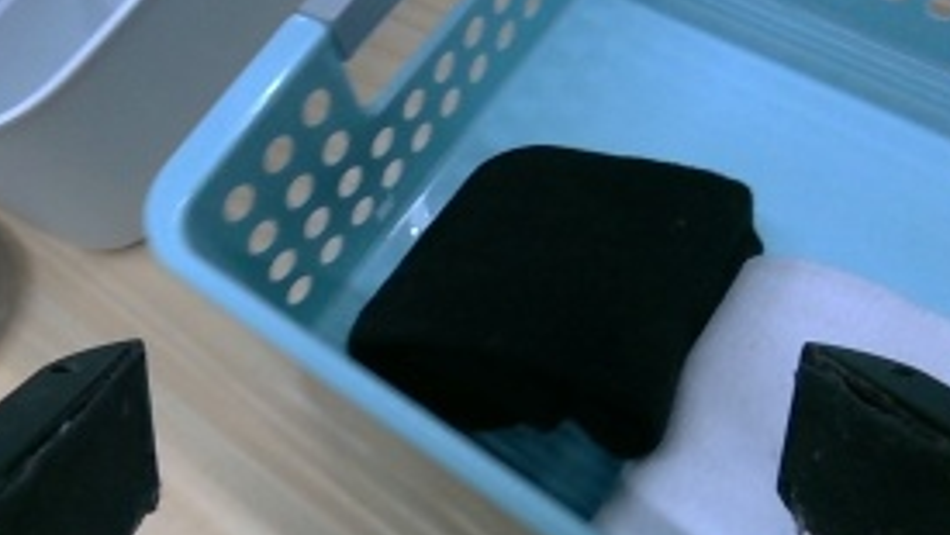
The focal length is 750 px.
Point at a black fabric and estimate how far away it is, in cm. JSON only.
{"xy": [533, 319], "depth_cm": 18.1}
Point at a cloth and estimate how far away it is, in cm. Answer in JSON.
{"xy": [696, 516], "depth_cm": 16.3}
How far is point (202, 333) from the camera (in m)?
0.24
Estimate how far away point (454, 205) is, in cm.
20.7
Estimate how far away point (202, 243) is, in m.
0.17
